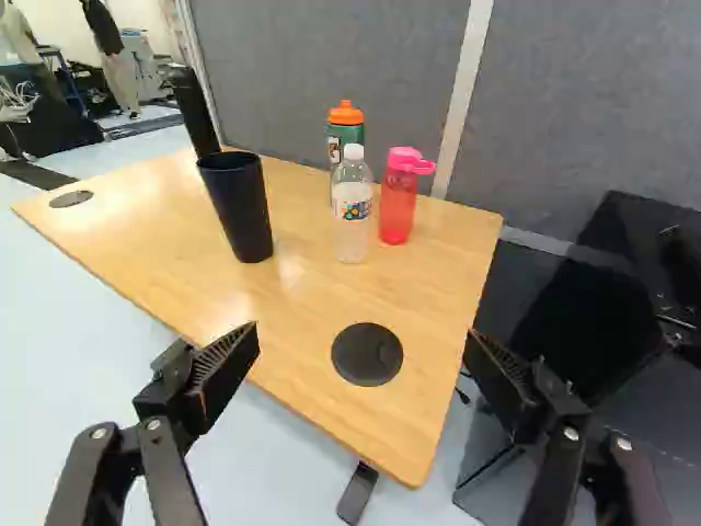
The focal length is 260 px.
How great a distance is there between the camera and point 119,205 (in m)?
0.618

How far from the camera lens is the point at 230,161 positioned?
43.6cm

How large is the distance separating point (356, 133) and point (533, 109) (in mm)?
367

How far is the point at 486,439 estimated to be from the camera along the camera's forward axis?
757mm

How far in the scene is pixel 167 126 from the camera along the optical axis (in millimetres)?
3931

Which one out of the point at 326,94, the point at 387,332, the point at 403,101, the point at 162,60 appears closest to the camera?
the point at 387,332

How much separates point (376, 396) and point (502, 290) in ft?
2.105

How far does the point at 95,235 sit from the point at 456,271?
2.357ft

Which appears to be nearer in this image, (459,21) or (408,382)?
(408,382)

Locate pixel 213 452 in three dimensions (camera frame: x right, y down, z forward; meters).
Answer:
(-0.448, 0.541, 0.789)

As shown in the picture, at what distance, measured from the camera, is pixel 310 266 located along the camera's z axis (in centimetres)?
47.4

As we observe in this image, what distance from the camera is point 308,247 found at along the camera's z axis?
0.516 meters

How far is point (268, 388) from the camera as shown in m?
0.307

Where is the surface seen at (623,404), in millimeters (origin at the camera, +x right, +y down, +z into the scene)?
(331, 165, 320)

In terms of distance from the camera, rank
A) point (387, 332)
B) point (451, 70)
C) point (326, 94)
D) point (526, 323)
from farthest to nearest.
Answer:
point (526, 323), point (326, 94), point (451, 70), point (387, 332)

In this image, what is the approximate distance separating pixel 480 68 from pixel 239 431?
1.164 metres

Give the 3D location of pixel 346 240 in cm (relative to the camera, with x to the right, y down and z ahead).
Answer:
(-2.3, -5.6, 44.1)

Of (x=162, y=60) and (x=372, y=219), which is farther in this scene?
(x=162, y=60)

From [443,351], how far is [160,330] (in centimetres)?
124.6

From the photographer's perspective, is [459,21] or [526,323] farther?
[526,323]

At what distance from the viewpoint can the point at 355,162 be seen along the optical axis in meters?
0.371

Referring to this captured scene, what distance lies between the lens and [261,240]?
0.457 meters

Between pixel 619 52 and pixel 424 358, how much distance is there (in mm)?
618
